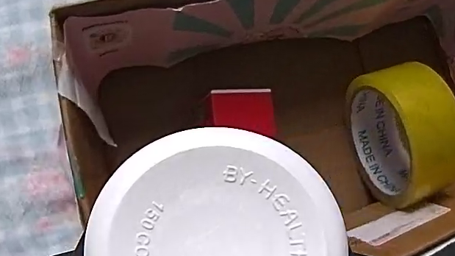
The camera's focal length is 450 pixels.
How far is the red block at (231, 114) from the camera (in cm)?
30.0
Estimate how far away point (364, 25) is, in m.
0.329
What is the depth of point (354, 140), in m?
0.326
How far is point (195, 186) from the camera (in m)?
0.086
